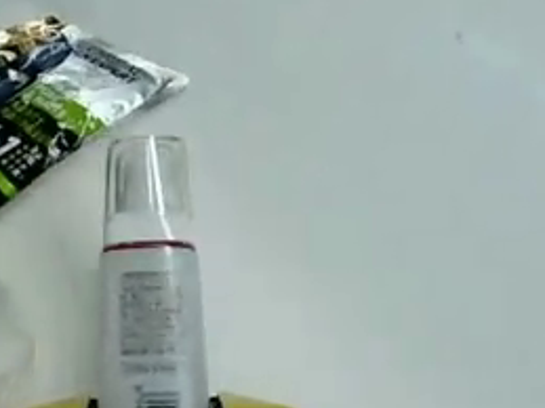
Operator: Which is closer to where the photo was taken from, the spot at (45, 198) or the spot at (34, 348)?
Robot: The spot at (34, 348).
Operator: Which of the two, the spot at (411, 190) or the spot at (261, 329), is further from the camera?
Robot: The spot at (411, 190).
Operator: Need to know if the spot at (447, 272) is further from the camera than the spot at (91, 320).
Robot: Yes.
Operator: distance from camera to the spot at (209, 34)?
Robot: ~32 centimeters.
